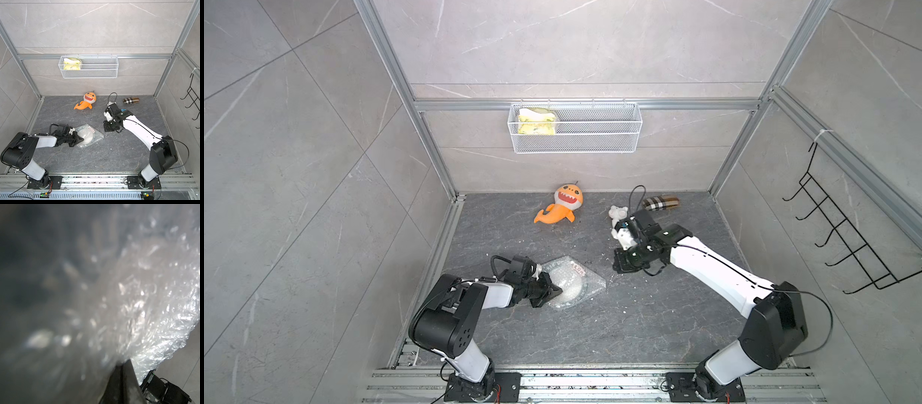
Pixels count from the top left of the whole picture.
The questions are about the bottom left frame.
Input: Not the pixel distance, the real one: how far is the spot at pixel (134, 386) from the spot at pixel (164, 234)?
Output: 0.081m
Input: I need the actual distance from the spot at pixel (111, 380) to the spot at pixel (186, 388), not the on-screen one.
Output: 0.887m
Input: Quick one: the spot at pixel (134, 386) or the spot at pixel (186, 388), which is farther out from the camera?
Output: the spot at pixel (186, 388)
